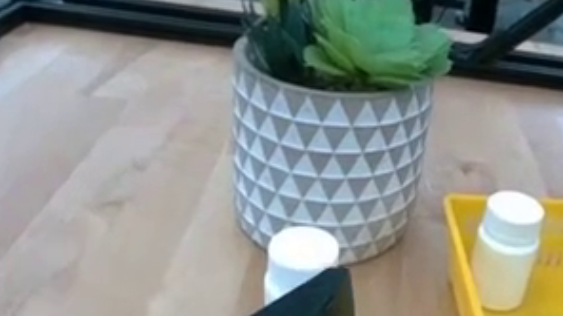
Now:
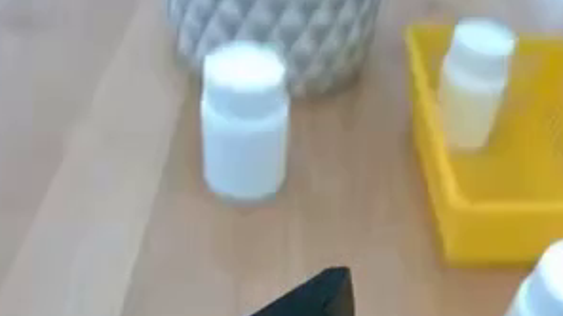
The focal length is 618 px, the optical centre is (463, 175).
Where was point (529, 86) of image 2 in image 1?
[560, 245]
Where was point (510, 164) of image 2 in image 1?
out of view
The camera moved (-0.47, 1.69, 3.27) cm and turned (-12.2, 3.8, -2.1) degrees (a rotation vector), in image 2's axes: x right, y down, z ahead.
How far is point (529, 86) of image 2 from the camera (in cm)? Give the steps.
Same point in image 1: (560, 245)
Lens distortion: small
Corrected for the turn = (560, 245) rotated by (12.2, -3.8, 2.1) degrees = (518, 116)
Disparity in y = 116 - 86 = 30 px
Pixels from centre = 116 - 175 = -59 px
Depth = (focal length * move down - pixels from centre * move ahead) / disparity = (618 * 1.69 - (-59) * 3.27) / 30 = (1044.42 - (-192.93)) / 30 = 1237.35 / 30 = 41.2 cm
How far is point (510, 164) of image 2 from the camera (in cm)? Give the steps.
Same point in image 1: out of view, so can't triangulate
Depth by eye ≈ 38.7 cm
